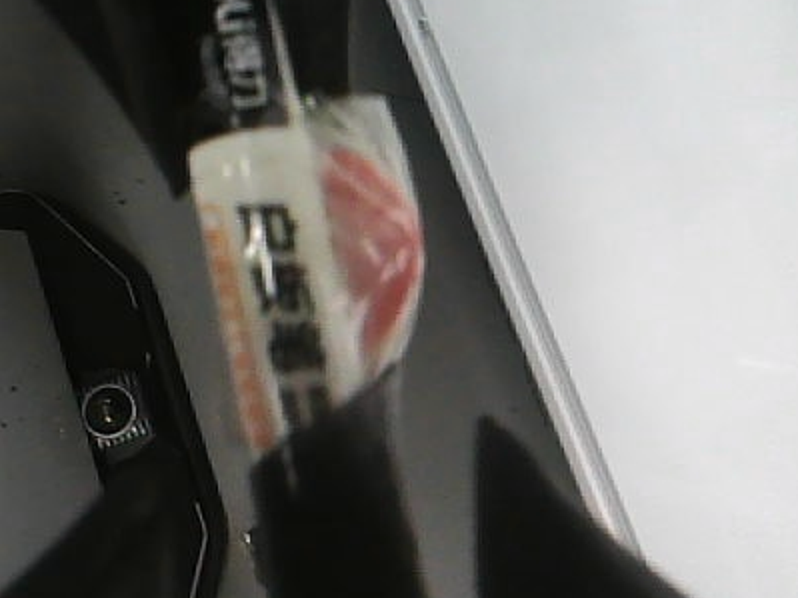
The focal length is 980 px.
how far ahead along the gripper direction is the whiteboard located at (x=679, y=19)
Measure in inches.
about 10.7 inches
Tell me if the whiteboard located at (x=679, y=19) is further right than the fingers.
yep
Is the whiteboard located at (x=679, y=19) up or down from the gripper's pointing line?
up
